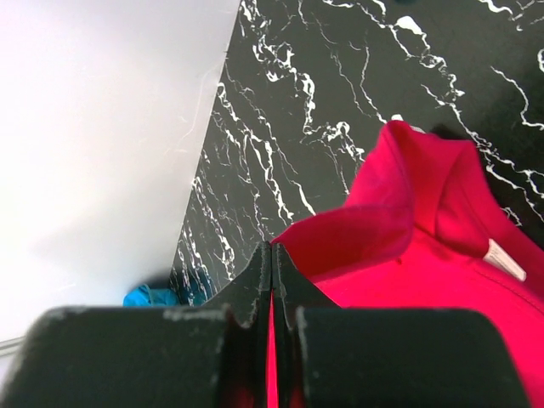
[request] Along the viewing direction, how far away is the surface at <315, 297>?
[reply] 8.7 cm from the camera.
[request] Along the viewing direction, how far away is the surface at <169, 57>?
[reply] 47.8 cm from the camera.
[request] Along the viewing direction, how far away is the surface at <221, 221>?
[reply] 59.6 cm from the camera.
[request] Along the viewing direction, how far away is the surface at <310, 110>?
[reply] 35.9 cm from the camera.
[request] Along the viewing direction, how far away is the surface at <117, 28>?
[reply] 42.0 cm from the camera.
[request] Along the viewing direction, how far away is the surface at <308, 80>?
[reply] 35.8 cm from the camera.
